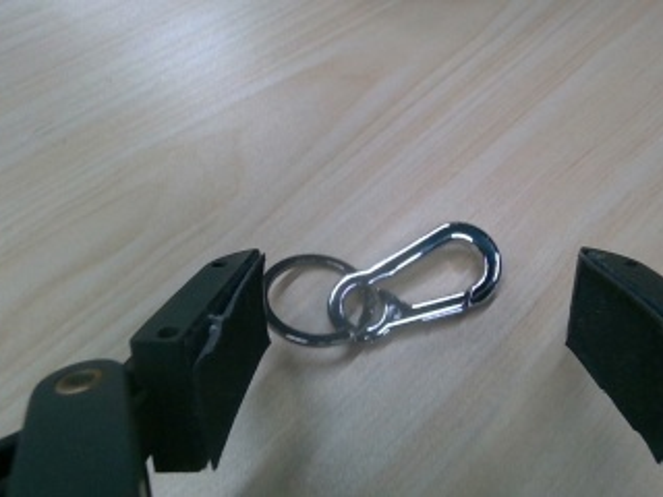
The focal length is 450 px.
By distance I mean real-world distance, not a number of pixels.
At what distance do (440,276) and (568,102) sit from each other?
86 millimetres

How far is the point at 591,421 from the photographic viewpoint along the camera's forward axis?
10.7 centimetres

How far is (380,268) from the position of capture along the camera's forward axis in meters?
0.129

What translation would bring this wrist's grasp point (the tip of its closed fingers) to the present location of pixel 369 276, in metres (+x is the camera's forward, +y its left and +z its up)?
(0.016, 0.010, 0.000)

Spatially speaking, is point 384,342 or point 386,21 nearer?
point 384,342

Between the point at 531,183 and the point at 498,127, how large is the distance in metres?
0.025

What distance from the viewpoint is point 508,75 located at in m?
0.163

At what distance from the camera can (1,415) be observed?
0.120 meters

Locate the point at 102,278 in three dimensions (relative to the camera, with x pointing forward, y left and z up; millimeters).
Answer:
(136, 65, -9)

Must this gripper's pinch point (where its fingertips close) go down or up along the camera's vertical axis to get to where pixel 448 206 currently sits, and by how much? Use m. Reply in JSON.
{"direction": "up", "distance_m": 0.021}

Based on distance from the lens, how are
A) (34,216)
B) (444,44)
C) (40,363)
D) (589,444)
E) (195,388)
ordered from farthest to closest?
(444,44)
(34,216)
(40,363)
(589,444)
(195,388)

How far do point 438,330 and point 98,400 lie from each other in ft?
0.275

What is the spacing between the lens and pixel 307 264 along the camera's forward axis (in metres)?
0.133

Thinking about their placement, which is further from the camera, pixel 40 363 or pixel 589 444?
pixel 40 363

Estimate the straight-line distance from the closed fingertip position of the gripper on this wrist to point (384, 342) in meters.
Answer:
0.021

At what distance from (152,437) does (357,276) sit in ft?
0.233

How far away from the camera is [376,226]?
13.7cm

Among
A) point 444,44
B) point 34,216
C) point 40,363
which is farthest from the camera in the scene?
point 444,44

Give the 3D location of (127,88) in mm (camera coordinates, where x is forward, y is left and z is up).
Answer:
(171, 74, 58)

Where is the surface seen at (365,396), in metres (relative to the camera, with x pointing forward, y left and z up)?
(0.115, -0.009, -0.038)

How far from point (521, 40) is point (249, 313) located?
0.155m

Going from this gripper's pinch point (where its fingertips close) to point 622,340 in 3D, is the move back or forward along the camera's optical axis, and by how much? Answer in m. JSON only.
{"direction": "back", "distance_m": 0.037}

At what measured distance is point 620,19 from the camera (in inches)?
6.83

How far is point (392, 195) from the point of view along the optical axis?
5.58 inches

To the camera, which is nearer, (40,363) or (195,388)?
(195,388)

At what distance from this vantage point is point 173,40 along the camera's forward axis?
182mm

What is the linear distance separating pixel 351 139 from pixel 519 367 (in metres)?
0.090
